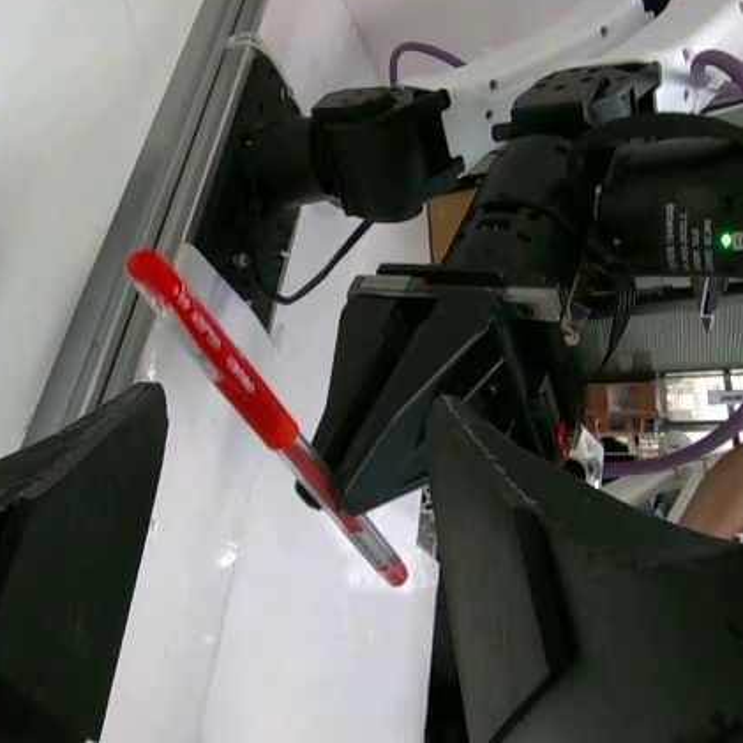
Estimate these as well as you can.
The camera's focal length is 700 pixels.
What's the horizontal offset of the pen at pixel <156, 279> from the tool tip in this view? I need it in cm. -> left: 2.9
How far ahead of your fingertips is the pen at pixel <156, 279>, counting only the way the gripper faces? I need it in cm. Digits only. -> 2.0
